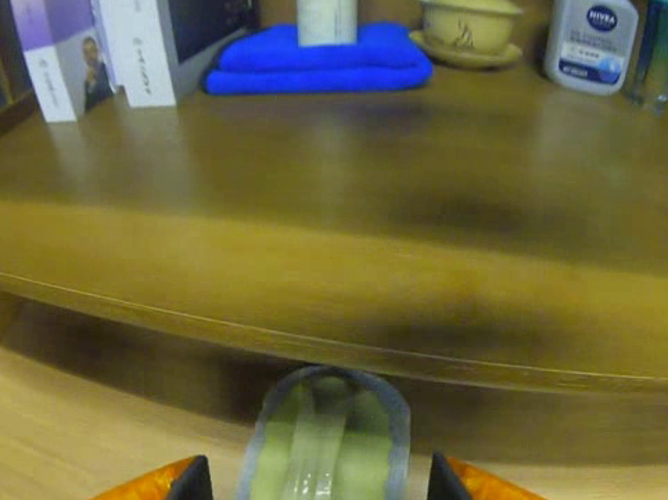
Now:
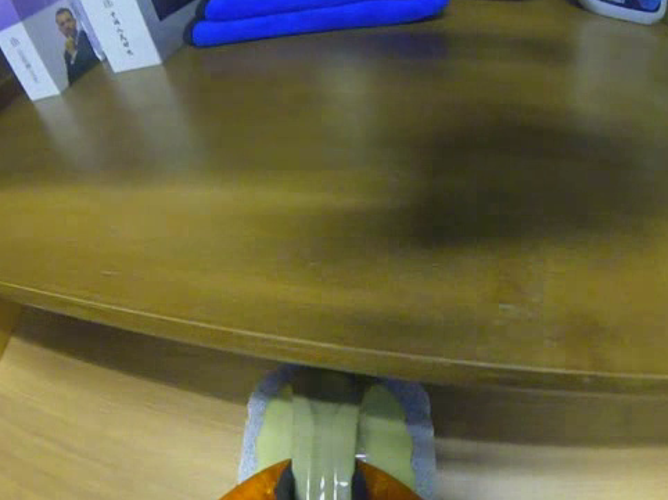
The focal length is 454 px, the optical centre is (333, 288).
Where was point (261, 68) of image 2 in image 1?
[264, 120]
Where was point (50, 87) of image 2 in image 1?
[68, 113]
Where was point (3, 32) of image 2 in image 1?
[33, 52]
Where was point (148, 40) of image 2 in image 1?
[167, 82]
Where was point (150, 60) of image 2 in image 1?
[165, 100]
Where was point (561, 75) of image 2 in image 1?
[523, 142]
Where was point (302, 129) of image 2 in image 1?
[300, 177]
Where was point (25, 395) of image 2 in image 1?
[8, 401]
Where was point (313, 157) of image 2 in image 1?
[309, 200]
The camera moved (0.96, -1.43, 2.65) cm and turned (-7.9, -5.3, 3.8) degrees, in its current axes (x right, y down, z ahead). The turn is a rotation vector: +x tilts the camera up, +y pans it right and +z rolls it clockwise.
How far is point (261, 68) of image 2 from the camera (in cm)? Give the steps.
In image 1: (264, 120)
Lens distortion: too large to triangulate
Depth by eye: about 18.9 cm
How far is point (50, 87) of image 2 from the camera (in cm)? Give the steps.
In image 1: (68, 113)
Lens distortion: too large to triangulate
Depth by eye: about 21.2 cm
